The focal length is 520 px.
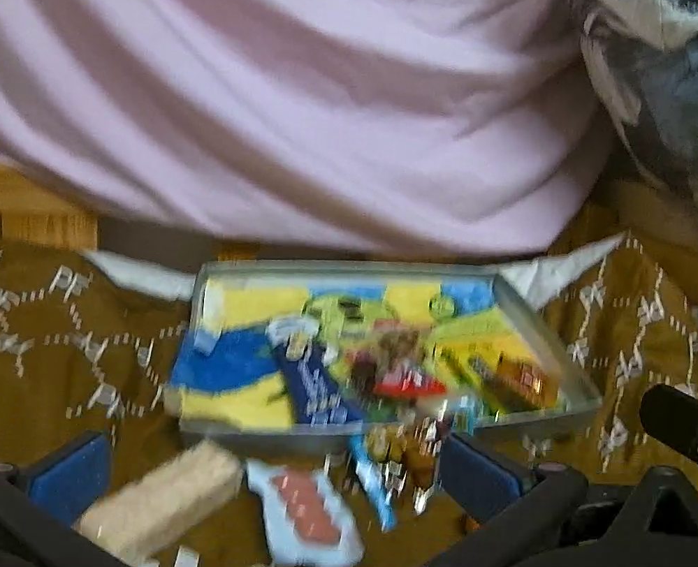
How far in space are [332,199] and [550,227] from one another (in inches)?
12.62

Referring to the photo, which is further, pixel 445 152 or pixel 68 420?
pixel 445 152

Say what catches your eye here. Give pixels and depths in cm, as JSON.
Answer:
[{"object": "dark blue stick pack", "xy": [314, 385], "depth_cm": 41.7}, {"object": "beige wafer bar", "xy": [161, 501], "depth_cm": 26.6}, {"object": "red-topped packet", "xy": [405, 382], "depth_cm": 41.7}, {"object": "pink sheet", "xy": [202, 36], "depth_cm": 51.1}, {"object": "shallow grey tray", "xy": [529, 336], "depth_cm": 53.2}]

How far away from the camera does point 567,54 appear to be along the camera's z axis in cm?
65.6

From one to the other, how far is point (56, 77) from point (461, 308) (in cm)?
51.6

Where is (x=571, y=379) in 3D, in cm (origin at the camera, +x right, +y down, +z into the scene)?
(21.3, 8.7, 45.6)

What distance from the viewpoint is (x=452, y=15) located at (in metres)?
0.616

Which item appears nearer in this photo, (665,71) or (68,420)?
(68,420)

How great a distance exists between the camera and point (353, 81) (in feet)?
1.896

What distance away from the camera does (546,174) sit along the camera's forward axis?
673 mm

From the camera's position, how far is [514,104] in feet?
2.183

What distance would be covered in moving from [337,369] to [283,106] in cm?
29.6

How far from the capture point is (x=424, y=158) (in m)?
0.623

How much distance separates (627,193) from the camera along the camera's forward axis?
70.4cm

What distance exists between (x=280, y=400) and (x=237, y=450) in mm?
78

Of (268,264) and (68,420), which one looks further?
(268,264)

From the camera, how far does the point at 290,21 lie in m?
0.520

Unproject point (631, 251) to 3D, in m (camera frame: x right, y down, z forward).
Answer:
(0.318, -0.038, 0.520)
